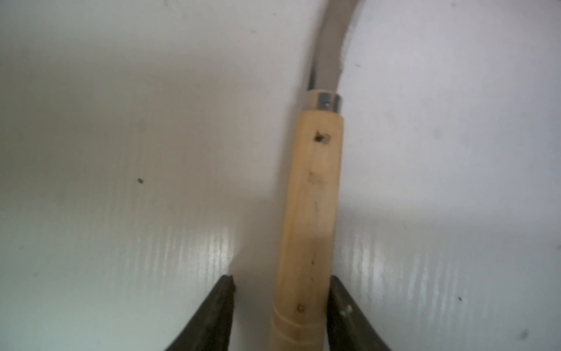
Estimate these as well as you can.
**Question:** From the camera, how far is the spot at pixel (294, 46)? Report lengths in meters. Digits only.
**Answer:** 0.093

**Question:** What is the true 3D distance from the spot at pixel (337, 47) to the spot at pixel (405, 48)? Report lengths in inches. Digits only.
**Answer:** 1.3

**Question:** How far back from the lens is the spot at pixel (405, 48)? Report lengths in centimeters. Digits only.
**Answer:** 9.1

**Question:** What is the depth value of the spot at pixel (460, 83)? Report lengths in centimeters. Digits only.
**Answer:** 9.1

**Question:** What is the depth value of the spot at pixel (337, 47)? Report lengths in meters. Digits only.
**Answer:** 0.087

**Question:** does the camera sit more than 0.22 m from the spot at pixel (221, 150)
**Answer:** No

